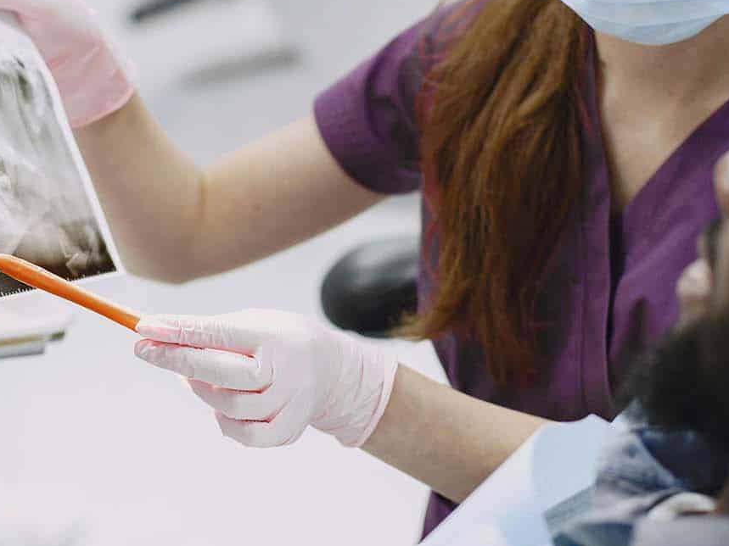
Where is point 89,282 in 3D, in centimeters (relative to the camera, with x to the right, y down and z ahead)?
(-20, 1, 105)

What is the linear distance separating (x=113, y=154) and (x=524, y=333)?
0.42 metres

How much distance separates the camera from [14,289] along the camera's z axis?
3.33 ft

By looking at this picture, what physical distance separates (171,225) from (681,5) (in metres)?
0.53

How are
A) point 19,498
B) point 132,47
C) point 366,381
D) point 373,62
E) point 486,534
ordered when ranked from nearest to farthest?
point 486,534 → point 366,381 → point 373,62 → point 19,498 → point 132,47

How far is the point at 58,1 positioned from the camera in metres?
1.18

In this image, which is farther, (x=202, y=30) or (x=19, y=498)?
(x=202, y=30)

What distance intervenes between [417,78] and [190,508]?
3.64ft

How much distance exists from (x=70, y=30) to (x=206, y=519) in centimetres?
120

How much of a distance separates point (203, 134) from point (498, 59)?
221 centimetres

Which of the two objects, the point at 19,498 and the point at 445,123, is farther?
the point at 19,498

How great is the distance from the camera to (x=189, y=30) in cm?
408

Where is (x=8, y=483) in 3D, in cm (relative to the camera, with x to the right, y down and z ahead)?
(-53, 32, 215)

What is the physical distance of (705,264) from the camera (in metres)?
0.82

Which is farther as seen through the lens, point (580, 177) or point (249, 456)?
point (249, 456)

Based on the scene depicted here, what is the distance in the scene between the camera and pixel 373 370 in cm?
115

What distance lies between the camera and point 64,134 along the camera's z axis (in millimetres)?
1119

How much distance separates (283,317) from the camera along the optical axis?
109 centimetres

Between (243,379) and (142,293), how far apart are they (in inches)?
68.7

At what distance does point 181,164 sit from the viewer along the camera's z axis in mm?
1392

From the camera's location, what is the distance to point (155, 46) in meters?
3.96

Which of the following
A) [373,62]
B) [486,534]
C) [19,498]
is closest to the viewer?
[486,534]

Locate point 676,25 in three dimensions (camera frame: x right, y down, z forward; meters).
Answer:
(0.25, -0.20, 1.17)
